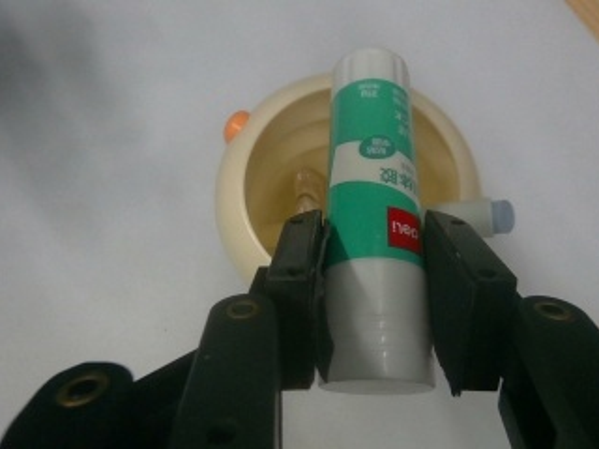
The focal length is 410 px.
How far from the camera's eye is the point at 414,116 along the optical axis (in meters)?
0.15

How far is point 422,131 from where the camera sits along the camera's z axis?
0.506 feet

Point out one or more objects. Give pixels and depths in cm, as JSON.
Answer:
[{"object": "green-and-white glue stick", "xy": [375, 223], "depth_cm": 8.2}]

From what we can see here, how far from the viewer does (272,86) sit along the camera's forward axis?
0.26 meters

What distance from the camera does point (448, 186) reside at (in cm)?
14.8

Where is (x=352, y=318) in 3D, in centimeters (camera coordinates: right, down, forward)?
(1.0, 1.8, 7.7)

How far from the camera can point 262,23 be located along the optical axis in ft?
0.89

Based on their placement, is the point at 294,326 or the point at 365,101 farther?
the point at 365,101

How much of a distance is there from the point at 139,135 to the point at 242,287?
4.49 inches

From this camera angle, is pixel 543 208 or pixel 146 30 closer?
pixel 543 208

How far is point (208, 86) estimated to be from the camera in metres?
0.26

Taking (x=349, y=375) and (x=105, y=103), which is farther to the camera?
(x=105, y=103)

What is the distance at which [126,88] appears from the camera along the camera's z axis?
0.870 ft

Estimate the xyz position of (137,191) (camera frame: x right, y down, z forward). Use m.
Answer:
(-0.096, -0.020, 0.251)

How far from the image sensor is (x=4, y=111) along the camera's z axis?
26.5 centimetres

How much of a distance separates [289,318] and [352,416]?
17.5 centimetres

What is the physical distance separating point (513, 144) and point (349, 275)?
21.7 centimetres

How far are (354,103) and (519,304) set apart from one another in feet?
0.19
